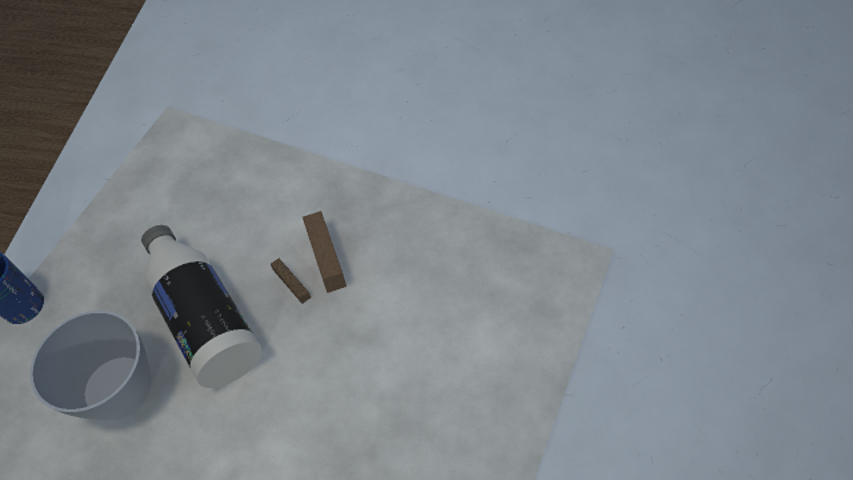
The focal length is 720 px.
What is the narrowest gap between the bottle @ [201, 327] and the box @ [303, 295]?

2in.

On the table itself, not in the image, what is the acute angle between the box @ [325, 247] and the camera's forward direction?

15°.

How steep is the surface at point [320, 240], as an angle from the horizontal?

0°.

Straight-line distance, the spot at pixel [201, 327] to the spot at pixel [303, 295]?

4in.

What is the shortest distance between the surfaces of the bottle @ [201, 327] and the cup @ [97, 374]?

1in.

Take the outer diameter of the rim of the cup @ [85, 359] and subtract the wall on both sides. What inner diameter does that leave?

3in.

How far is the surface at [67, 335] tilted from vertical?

9°.

